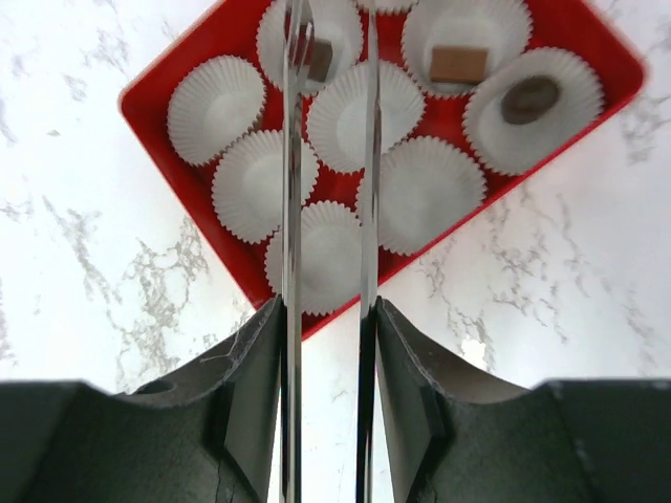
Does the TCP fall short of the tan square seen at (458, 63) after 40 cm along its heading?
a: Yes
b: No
b

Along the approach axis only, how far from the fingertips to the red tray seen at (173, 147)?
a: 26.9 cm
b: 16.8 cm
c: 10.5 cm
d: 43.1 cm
b

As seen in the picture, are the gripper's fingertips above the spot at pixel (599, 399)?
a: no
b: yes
b

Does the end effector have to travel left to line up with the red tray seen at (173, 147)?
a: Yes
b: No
a

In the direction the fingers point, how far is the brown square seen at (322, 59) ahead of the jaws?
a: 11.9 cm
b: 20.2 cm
b

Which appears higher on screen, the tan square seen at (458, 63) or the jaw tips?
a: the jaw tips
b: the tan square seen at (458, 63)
b

